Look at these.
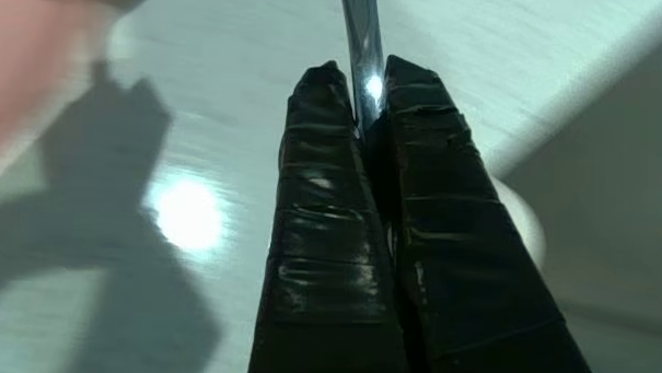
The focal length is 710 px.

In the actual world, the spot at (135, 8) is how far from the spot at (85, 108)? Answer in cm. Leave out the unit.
3.3
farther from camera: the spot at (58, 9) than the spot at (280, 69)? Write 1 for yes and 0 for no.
0
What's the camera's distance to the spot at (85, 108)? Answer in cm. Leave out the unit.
20.5
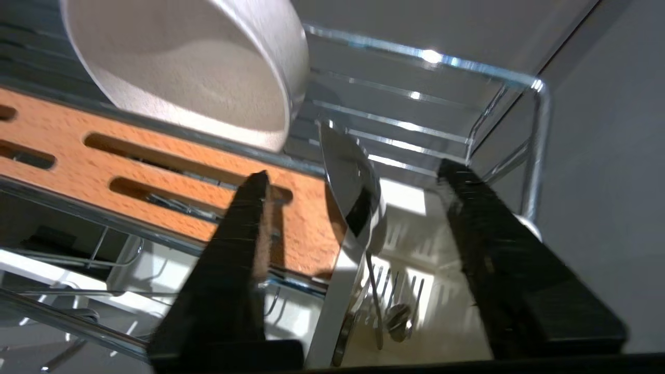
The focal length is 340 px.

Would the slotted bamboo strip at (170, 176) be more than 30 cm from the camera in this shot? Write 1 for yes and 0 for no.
0
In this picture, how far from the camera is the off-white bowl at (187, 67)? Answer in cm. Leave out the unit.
20.3
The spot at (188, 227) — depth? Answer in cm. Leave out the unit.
15.0
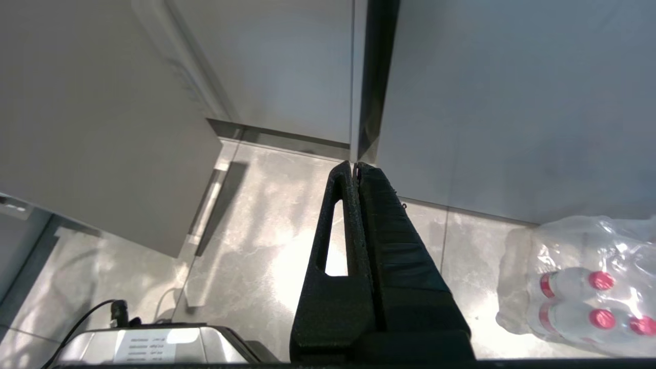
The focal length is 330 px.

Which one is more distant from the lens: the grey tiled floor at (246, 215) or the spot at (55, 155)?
grey tiled floor at (246, 215)
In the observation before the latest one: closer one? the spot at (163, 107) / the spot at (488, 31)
spot at (163, 107)
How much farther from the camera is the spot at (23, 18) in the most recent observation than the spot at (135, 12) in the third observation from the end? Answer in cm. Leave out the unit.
13.4
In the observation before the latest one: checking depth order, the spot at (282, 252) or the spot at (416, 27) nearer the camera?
spot at (282, 252)
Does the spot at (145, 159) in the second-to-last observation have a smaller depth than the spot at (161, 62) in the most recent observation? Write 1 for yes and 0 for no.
1
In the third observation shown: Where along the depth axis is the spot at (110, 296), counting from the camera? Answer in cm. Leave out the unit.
77.0
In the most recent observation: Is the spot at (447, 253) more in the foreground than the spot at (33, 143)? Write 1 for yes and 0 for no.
0
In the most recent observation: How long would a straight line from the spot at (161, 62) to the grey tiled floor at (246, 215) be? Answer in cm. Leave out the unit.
39.6
